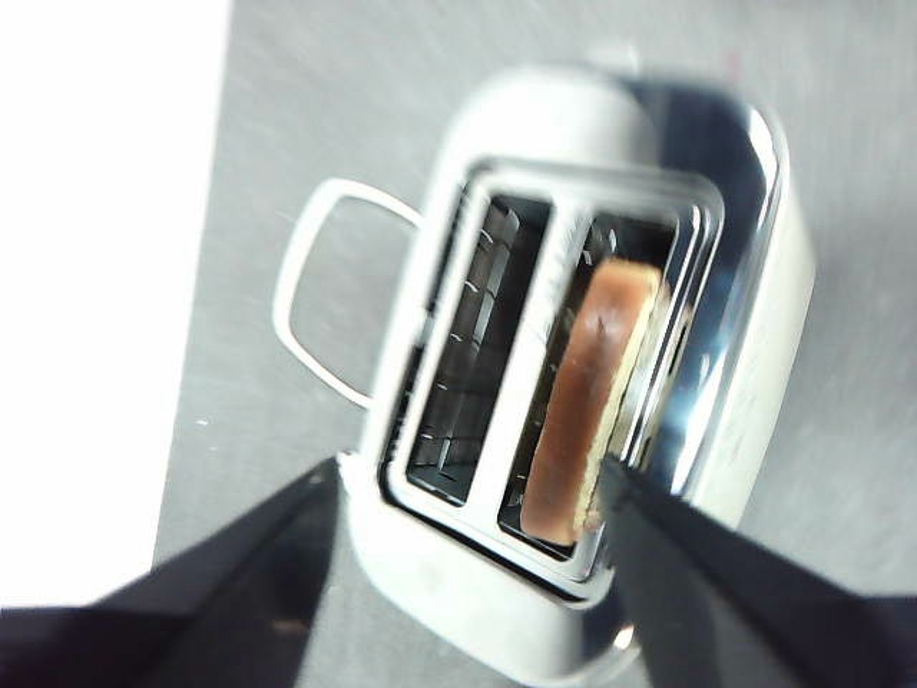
Coming at the bread at (595, 403) from the side nearest the gripper: is that from the right or left in the image? Answer: left
Scanning the gripper right-to-left across the camera view, does it line up with the toaster at (745, 360) before or after crossing where it is now? Answer: before
If this image were projected onto a thin screen and watched from behind the screen, would the toaster at (745, 360) appear to the right or left of the bread at (595, 403)? Answer: left
